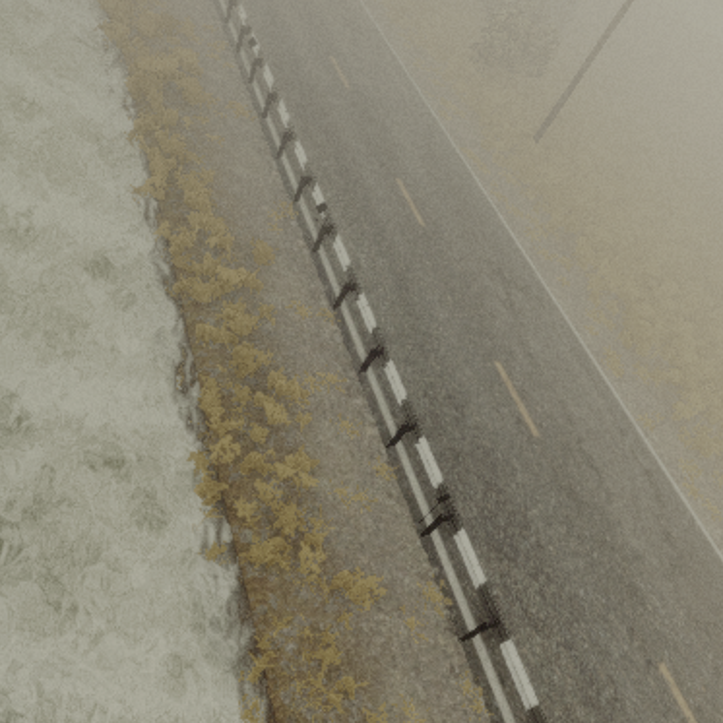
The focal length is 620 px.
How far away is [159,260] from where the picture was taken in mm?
14383

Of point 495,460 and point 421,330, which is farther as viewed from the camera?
point 421,330

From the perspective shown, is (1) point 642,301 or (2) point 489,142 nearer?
(1) point 642,301

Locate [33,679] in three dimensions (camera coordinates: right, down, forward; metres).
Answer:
(-4.66, 4.52, 8.07)

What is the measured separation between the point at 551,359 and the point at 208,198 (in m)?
9.81

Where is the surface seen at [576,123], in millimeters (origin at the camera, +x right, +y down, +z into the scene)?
(9573, -10537, 30075)

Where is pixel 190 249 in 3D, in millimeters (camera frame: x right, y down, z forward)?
(-4038, -2565, 14651)

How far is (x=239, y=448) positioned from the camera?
36.9 ft

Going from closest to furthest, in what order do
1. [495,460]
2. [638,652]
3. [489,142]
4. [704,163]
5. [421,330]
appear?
[638,652], [495,460], [421,330], [489,142], [704,163]

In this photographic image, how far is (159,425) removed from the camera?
11.6 m

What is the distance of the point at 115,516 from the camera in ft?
33.2

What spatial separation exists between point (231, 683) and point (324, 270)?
32.6 ft

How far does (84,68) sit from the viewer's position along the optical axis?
18.7m

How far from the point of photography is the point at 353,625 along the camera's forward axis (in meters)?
9.88

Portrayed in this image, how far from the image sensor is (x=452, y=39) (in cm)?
3115

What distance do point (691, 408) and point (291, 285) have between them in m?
11.5

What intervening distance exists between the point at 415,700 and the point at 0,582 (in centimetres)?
669

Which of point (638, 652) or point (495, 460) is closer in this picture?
point (638, 652)

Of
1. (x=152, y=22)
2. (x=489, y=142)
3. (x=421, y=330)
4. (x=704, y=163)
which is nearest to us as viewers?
(x=421, y=330)

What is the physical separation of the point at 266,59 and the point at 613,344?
585 inches

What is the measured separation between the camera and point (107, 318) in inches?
509

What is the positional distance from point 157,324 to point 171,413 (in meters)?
2.36

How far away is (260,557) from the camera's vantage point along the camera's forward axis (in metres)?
9.91
